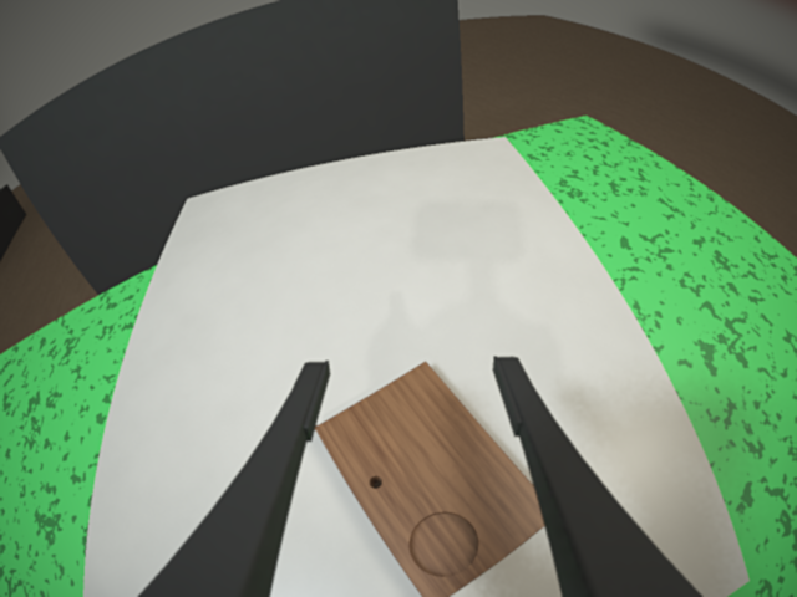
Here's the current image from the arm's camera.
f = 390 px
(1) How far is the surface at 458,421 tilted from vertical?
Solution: 90°
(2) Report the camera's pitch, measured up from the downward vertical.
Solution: 42°
